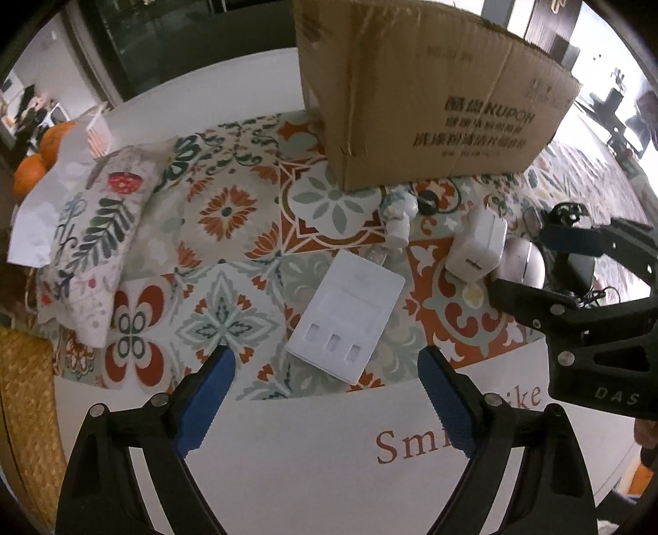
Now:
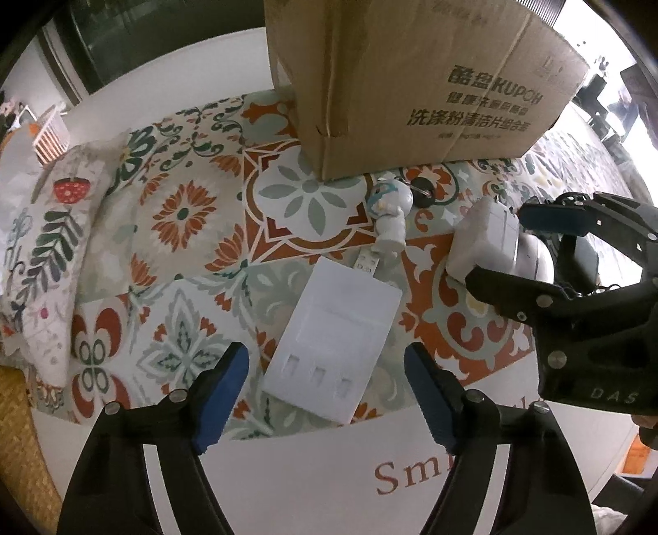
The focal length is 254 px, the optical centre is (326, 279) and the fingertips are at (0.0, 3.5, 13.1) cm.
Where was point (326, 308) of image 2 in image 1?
[342, 290]
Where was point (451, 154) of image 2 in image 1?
[455, 170]
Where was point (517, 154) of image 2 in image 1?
[519, 169]
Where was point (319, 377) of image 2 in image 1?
[334, 343]
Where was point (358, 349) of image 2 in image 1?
[366, 324]
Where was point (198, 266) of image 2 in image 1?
[239, 253]
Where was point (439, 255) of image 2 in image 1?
[440, 254]
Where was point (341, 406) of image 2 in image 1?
[350, 368]
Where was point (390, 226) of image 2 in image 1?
[396, 227]
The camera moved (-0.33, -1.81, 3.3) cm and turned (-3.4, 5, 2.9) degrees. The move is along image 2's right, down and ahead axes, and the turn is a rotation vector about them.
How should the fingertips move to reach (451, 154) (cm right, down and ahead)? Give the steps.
Match in image 1: (455, 170)
Lens distortion: significant, but it mostly cancels in the depth
Corrected for the turn = (455, 170) rotated by (3.4, -5, -2.9) degrees = (425, 150)
Shift in x = 425 - 451 = -26 px
Pixels from centre = 425 - 326 = 99 px
Depth = (focal length * move right - pixels from centre * move ahead) / shift = (254 * (-0.33) - 99 * 3.3) / (-26) = (-83.82 - 326.7) / (-26) = -410.52 / (-26) = 15.8 cm
Right of the camera: about 9.5 cm
Down from the camera: about -9.5 cm
From the fingertips = (right, down, depth) - fingertips = (9.5, -9.5, 15.8) - (0.0, 3.5, 13.1) = (9.5, -13.0, 2.7) cm
Would the fingertips close on that exact spot? no
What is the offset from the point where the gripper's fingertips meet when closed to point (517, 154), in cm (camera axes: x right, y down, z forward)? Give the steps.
Match in image 1: (519, 169)
Lens distortion: significant, but it mostly cancels in the depth
Corrected for the turn = (519, 169) rotated by (3.4, -5, -2.9) degrees = (485, 149)
Shift in x = 485 - 517 = -32 px
Pixels from centre = 485 - 326 = 159 px
Depth = (focal length * move right - pixels from centre * move ahead) / shift = (254 * (-0.33) - 159 * 3.3) / (-32) = (-83.82 - 524.7) / (-32) = -608.52 / (-32) = 19.0 cm
Right of the camera: about 20.7 cm
Down from the camera: about -13.6 cm
From the fingertips = (right, down, depth) - fingertips = (20.7, -13.6, 19.0) - (0.0, 3.5, 13.1) = (20.7, -17.1, 5.9) cm
Would the fingertips close on that exact spot? no
